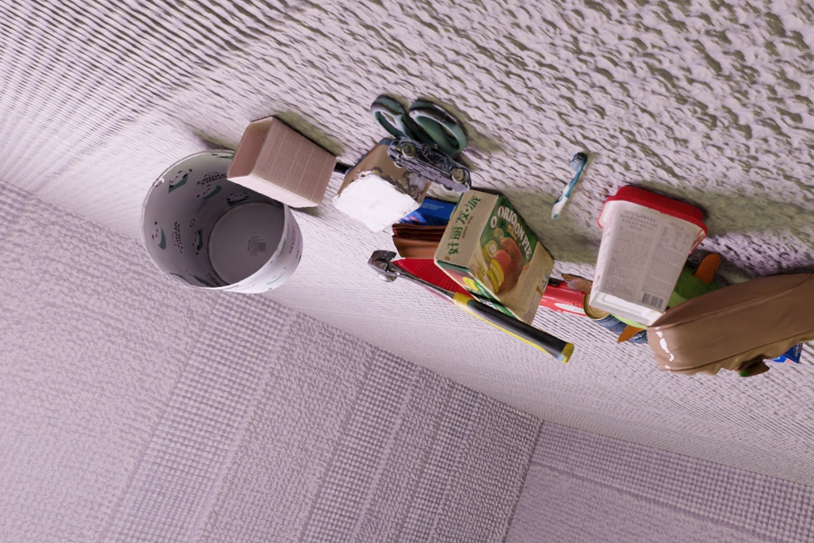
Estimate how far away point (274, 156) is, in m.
0.969
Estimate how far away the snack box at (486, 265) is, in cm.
104.0
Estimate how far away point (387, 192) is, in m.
0.950
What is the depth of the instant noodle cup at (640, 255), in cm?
81.8
